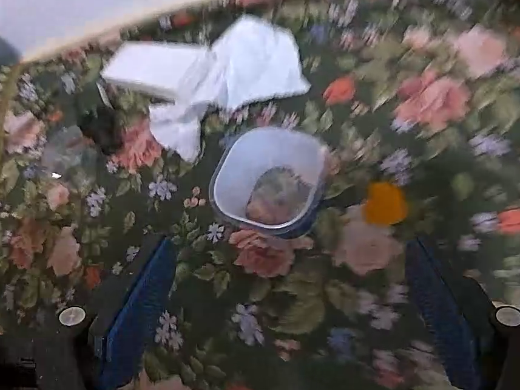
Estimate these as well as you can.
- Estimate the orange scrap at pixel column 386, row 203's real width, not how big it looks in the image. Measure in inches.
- Roughly 1.2 in.
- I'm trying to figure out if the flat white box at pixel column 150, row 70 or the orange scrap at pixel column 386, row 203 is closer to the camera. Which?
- Pretty sure it's the orange scrap.
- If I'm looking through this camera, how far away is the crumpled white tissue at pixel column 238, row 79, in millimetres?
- Maybe 309 mm.
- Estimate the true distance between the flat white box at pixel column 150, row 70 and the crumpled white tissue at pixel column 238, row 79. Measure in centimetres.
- About 9.7 cm, straight-line.
